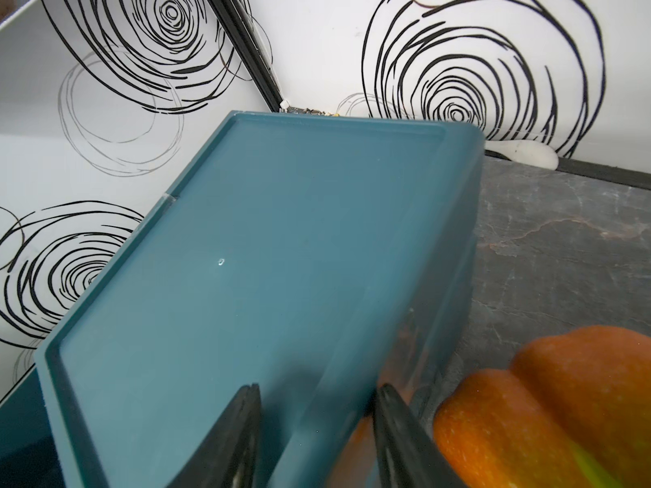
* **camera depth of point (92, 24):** 42.0 cm.
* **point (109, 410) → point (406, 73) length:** 48.1 cm.
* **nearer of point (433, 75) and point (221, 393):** Point (221, 393).
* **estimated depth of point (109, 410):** 12.1 cm.
